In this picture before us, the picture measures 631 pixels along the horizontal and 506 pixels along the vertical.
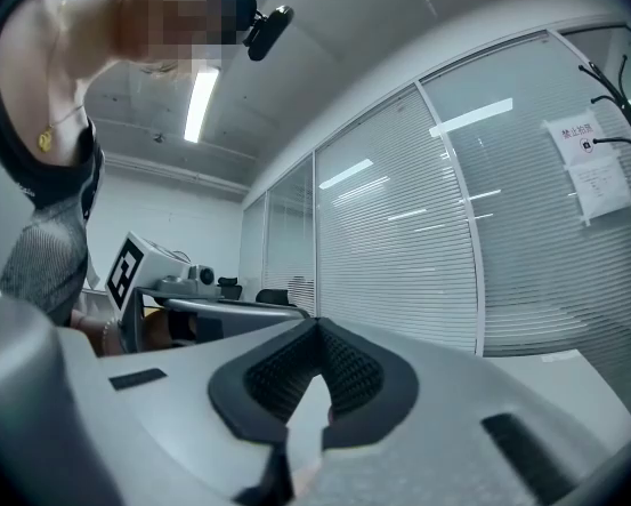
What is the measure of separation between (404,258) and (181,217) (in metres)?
3.284

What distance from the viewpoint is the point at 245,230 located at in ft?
9.179

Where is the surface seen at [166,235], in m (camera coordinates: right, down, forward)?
(-2.482, -0.222, 2.322)

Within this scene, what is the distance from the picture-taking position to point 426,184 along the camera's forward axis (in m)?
0.767

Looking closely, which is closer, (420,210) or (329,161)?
(420,210)

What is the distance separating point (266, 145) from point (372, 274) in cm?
269.0

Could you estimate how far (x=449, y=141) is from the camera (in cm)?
64.2

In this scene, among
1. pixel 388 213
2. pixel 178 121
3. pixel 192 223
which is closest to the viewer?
pixel 388 213

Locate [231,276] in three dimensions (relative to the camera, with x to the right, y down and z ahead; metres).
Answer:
(-1.456, 0.435, 2.816)

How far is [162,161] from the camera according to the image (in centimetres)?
206.6

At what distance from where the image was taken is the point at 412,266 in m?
0.822

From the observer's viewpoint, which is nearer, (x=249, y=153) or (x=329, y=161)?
(x=329, y=161)

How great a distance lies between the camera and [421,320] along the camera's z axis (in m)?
0.761

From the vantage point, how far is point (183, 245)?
246.4cm

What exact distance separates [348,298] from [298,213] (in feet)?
3.106

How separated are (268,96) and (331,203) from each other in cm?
200.8

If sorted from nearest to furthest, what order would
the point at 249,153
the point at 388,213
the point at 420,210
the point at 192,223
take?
the point at 420,210 < the point at 388,213 < the point at 192,223 < the point at 249,153

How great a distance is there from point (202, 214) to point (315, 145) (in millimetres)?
2401

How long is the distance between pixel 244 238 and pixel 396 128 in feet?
8.696

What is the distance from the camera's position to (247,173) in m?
2.992

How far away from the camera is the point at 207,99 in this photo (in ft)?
3.736

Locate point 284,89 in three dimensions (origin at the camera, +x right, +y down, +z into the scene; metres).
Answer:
(-0.423, -2.176, 1.699)

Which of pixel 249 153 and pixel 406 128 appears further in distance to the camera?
pixel 249 153
